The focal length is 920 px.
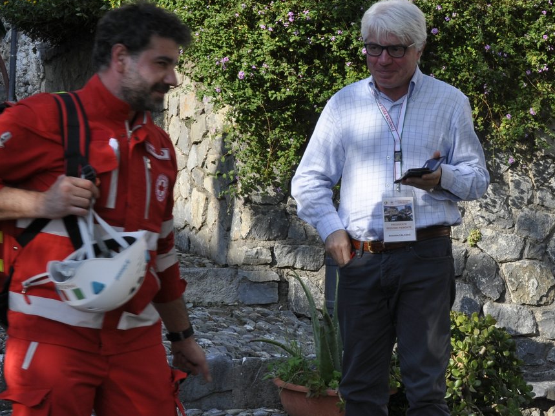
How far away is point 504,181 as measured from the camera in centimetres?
557

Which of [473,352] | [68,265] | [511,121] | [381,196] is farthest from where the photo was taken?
[511,121]

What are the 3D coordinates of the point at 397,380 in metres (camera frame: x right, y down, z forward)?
(0.50, 0.72, 3.86)

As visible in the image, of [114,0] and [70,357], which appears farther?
[114,0]

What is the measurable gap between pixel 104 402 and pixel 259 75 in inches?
128

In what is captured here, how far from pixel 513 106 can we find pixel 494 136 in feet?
0.69

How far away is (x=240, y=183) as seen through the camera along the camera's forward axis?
17.7 ft

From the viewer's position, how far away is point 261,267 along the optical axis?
5.58m

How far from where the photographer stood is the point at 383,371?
3209mm

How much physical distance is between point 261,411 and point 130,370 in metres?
2.26

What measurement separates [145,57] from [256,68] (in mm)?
2999

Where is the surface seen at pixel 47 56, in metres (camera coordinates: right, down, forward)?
(-2.08, -1.38, 8.46)

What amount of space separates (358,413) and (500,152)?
9.15 ft

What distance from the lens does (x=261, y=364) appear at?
4478 millimetres

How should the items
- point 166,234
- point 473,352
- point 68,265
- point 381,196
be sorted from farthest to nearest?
point 473,352 → point 381,196 → point 166,234 → point 68,265

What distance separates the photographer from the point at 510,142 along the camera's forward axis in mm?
5537

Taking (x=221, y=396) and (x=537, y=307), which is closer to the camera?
(x=221, y=396)

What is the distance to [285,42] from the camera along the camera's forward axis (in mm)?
5196

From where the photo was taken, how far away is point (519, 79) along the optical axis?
5.49m

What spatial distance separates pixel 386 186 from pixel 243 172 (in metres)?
2.31

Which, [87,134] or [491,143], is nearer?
[87,134]

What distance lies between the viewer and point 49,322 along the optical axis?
2.13 m

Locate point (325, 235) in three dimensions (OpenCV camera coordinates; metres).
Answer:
(0.17, 0.09, 3.14)
